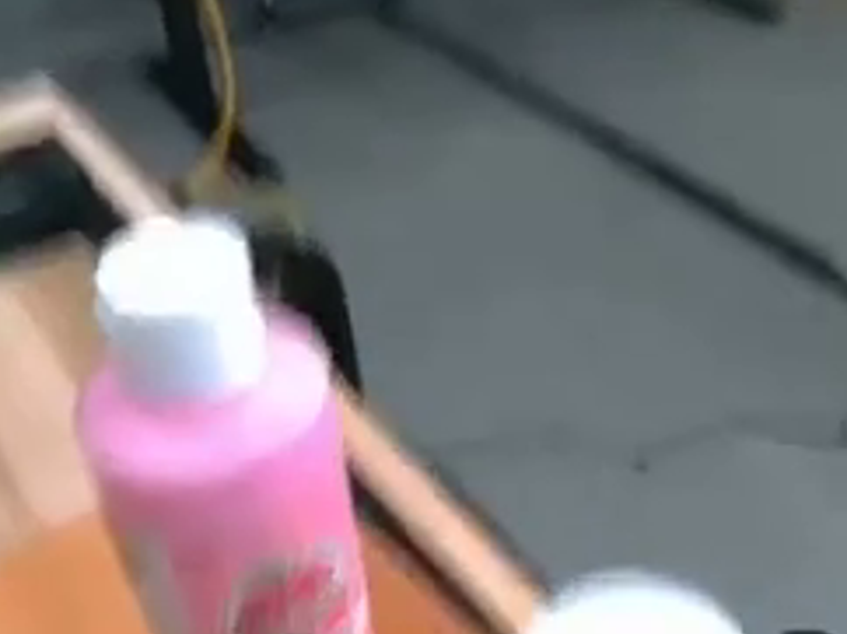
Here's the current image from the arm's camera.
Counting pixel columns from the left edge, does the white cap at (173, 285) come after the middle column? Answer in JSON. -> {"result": "no"}
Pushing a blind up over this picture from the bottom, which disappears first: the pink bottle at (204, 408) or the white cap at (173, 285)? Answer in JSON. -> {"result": "the pink bottle"}
